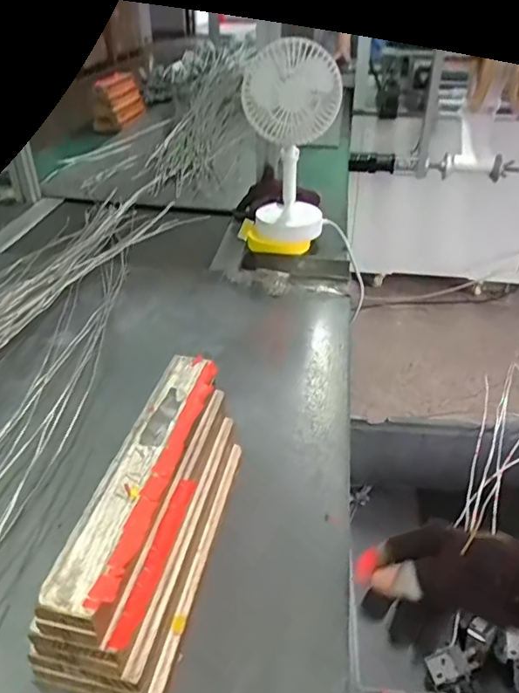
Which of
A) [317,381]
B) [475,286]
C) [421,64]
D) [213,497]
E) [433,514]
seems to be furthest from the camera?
[421,64]

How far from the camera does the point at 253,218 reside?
103.1 cm

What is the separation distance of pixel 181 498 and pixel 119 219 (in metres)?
0.78

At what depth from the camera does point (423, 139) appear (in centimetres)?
203.3

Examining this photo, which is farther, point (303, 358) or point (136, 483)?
point (303, 358)

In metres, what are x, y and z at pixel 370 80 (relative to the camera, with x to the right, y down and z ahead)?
(0.510, -1.224, 2.503)

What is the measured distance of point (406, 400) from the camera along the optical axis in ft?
5.62

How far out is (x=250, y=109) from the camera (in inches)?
36.34

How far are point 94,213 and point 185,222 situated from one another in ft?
0.61

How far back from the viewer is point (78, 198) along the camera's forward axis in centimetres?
120.4

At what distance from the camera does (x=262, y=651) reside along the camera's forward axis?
0.41m

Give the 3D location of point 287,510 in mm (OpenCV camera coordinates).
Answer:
(27, 157, 523)

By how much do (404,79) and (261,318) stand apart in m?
1.92

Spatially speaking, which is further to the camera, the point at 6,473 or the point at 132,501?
the point at 6,473

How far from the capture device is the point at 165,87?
219.8 cm

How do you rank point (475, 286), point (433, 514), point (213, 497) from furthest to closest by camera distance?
point (475, 286) > point (433, 514) > point (213, 497)

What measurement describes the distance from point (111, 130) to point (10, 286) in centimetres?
112.2

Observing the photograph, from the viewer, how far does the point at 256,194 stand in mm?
1098

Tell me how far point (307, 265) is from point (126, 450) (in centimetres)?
55.9

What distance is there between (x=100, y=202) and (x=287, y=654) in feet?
3.26

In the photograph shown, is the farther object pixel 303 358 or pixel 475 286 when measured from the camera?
pixel 475 286

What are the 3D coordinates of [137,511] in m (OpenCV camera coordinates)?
(-0.084, 0.113, 0.373)

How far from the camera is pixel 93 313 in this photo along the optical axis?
0.79 metres
